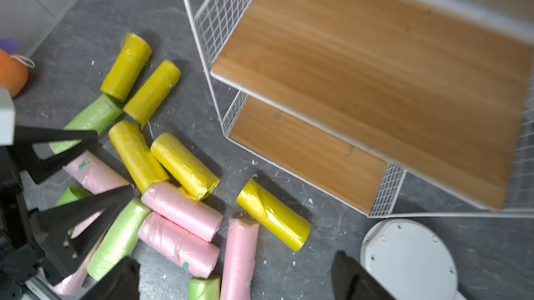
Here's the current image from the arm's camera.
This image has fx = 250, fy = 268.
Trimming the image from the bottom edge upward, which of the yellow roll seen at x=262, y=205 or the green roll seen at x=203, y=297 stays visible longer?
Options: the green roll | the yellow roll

the yellow roll

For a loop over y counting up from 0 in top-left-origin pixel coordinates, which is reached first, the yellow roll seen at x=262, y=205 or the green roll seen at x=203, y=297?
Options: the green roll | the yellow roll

the yellow roll

